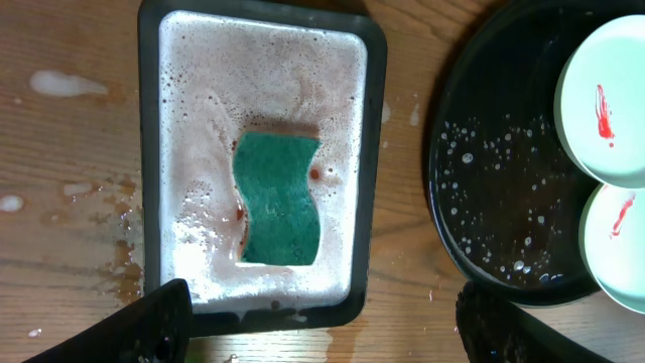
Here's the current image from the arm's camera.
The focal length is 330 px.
Is the point at (x=382, y=307) more remote from the camera than the point at (x=85, y=17)? Write 1 for yes and 0 for no. Answer: 1
Could you work out the distance between the point at (x=534, y=233) and the point at (x=296, y=71)? Roughly is fine. Don't use digits. Answer: Three hundred twenty-seven millimetres.
What is the true 3D distance from the point at (x=321, y=228) to the point at (x=382, y=307)? Roughly is fine. Don't use digits. Answer: One hundred twenty-one millimetres.
i need the depth for the point at (x=534, y=233)
Roughly is fine. Don't use digits. Answer: Three hundred eighty-one millimetres.
I need to know: is the point at (x=296, y=71) nearer the camera than the point at (x=486, y=254) is? Write 1 for yes and 0 for no. Answer: 1
At what distance from the camera does the point at (x=321, y=228) appear? Roughly is fine. Don't use digits. Answer: Three hundred eleven millimetres.
Let me know whether the point at (x=622, y=258) is farther from the camera than 300 millimetres. Write 1 for yes and 0 for no. Answer: 1
How far is it from the point at (x=85, y=17) over to the point at (x=486, y=254)? Roughly is fine. Don't use digits. Answer: Four hundred thirty-eight millimetres.
